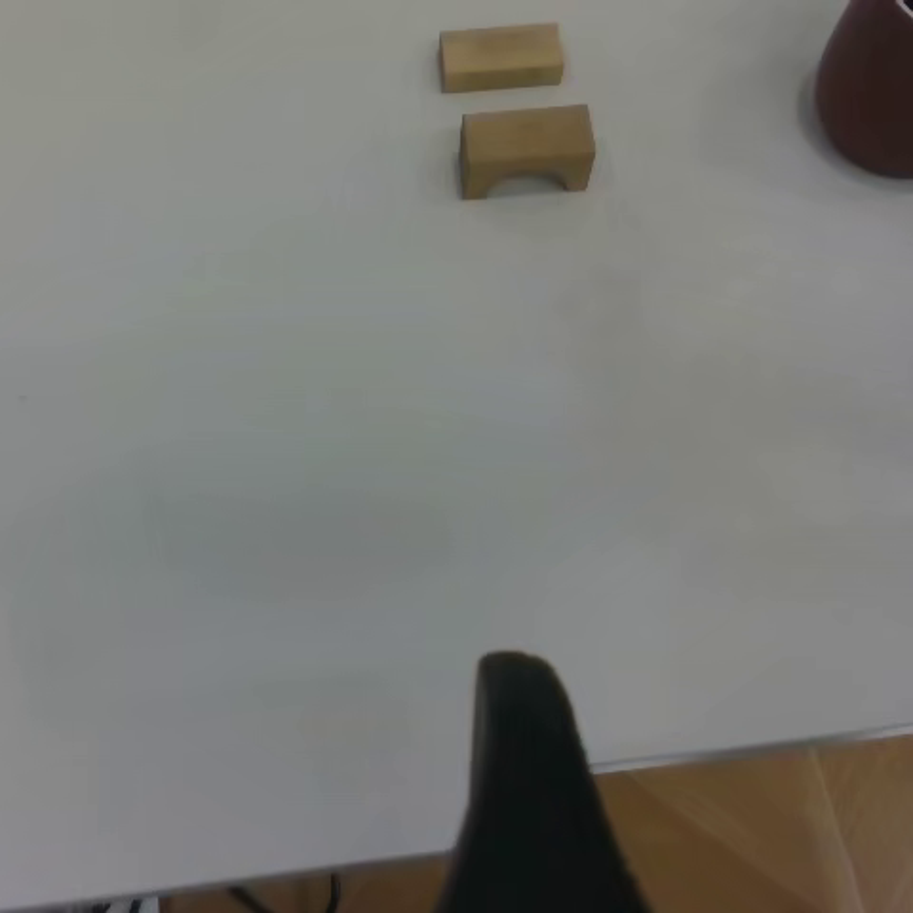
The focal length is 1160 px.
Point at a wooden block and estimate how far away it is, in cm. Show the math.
Position in the image: (518, 56)
Edges: (440, 63), (561, 53)
Size in pixels = sqrt((561 - 440)**2 + (63 - 53)**2) = 121 px
Physical size ~ 6.1 cm
Depth = focal length * physical size / size in pixels = 1160 * 6.1 / 121 = 58.5 cm
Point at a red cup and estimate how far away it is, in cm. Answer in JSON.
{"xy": [864, 84], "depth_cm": 53.3}
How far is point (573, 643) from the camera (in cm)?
47.5
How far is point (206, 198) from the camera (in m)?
0.586
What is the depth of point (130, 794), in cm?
45.9
